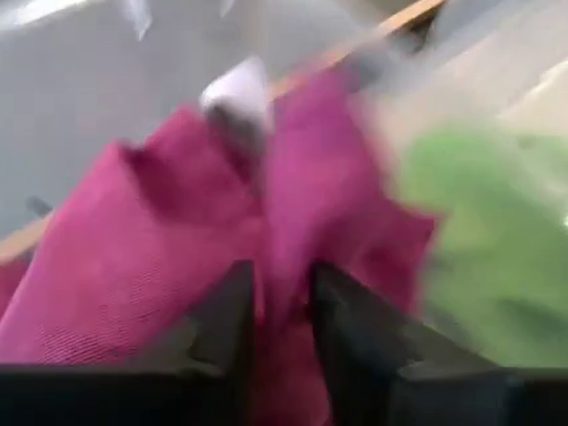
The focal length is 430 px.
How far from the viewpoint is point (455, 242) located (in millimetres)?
243

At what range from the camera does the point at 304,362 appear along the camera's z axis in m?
0.097

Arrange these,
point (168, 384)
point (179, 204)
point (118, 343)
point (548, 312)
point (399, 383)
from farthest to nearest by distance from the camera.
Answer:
point (548, 312) → point (179, 204) → point (118, 343) → point (399, 383) → point (168, 384)

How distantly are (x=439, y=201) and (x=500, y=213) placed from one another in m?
0.033

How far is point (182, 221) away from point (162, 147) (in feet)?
0.075

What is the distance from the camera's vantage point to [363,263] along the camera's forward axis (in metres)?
0.114

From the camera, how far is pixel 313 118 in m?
0.114

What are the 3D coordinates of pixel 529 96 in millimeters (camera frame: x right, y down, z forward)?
(188, -90, 342)

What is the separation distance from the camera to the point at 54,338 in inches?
3.46

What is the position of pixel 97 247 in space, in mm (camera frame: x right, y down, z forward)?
(-44, 8, 97)

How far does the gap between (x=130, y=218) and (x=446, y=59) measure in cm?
32.5

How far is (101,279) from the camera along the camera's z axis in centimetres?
9.3

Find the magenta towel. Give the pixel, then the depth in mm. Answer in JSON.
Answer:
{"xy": [153, 230], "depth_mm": 100}

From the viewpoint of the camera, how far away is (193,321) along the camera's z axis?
0.070 metres

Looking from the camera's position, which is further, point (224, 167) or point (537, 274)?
point (537, 274)

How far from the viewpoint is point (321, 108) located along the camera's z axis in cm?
11.5

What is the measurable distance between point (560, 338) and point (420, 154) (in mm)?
129

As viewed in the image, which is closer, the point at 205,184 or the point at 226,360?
the point at 226,360
